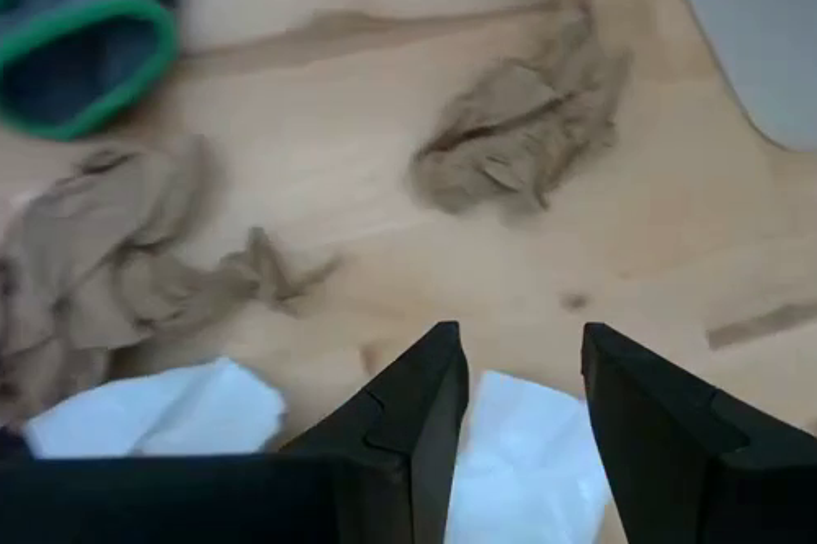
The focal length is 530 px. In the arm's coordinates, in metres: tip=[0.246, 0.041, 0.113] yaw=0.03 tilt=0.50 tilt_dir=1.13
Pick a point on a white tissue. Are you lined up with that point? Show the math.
White tissue: at (515, 463)
Where the gripper would land: (436, 325)
Offset right in the picture ≈ 0.032 m
Offset up in the picture ≈ -0.057 m
Picture right, in the arm's axes = (cos(yaw), sin(yaw)) = (cos(0.03), sin(0.03)) = (1.000, 0.030)
Picture up, in the arm's axes = (-sin(yaw), cos(yaw)) = (-0.030, 1.000)
Move = offset right × picture right + offset up × picture up = 0.032 × (1.000, 0.030) + (-0.057) × (-0.030, 1.000) = (0.034, -0.056) m
New position = tip + move = (0.246, 0.041) + (0.034, -0.056) = (0.280, -0.015) m
Length of the move = √(0.034² + (-0.056)²) = 0.066 m
Lined up (within 0.02 m)? 0.066 ≥ 0.02, so no
